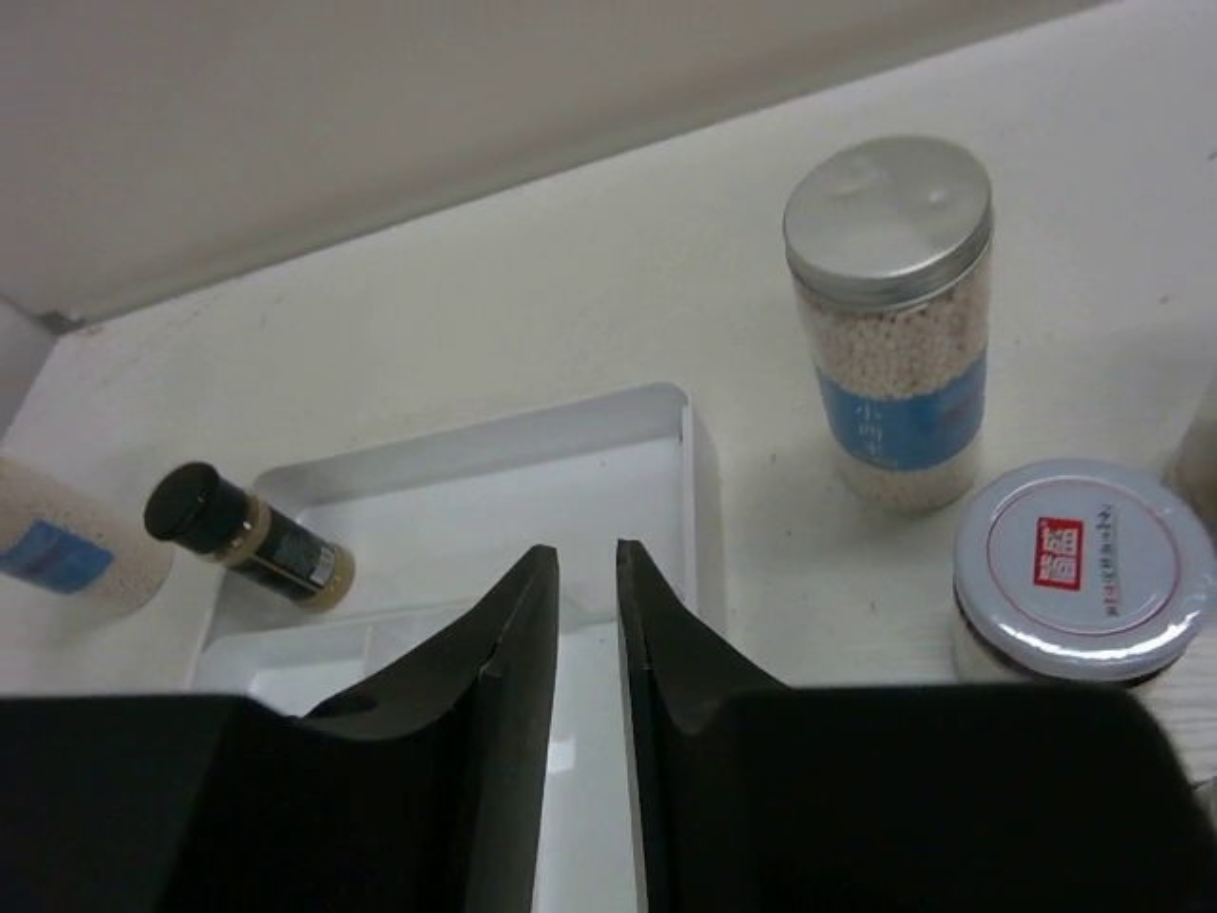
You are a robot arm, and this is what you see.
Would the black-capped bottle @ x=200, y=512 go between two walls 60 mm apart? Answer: Yes
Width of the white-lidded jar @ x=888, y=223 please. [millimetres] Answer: 56 mm
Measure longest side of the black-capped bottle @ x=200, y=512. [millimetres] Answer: 110 mm
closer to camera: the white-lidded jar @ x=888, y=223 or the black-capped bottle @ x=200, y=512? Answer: The white-lidded jar
